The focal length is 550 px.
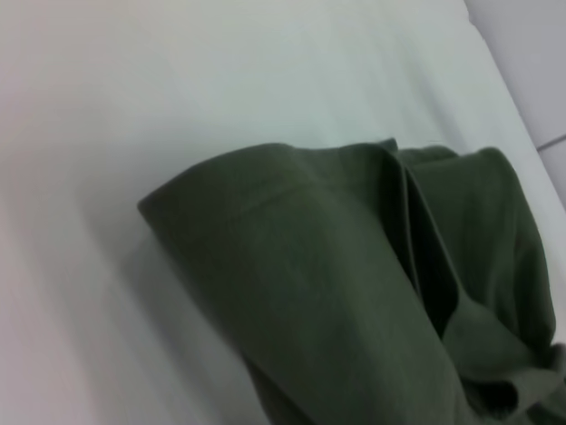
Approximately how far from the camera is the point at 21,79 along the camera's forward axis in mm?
185

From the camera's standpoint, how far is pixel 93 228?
0.597 ft

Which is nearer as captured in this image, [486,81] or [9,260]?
[9,260]

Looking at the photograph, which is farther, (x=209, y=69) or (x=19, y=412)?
(x=209, y=69)

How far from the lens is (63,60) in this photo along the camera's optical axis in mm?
201

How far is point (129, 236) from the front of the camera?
191 millimetres

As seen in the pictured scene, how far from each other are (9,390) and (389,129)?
1.007 feet

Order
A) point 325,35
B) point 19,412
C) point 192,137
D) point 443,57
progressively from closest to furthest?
1. point 19,412
2. point 192,137
3. point 325,35
4. point 443,57

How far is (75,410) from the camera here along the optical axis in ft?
0.509

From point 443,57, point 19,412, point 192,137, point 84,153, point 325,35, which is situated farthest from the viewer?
point 443,57

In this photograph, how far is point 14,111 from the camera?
0.178 metres

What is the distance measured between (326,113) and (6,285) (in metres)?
0.219

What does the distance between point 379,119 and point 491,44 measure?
419 millimetres

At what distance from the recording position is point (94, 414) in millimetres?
158

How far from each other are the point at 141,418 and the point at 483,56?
0.647m

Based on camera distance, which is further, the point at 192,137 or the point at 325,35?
the point at 325,35

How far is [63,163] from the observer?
0.184 m

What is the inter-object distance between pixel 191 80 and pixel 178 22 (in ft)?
0.104

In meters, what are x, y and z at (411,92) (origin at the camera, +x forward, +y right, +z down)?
(0.457, 0.105, -0.098)

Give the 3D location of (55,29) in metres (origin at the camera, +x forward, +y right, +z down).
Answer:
(0.205, -0.084, -0.067)

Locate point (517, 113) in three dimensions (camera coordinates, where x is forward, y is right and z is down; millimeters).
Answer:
(699, 291, -124)

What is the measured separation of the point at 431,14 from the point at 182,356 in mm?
517

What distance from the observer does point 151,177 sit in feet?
0.685
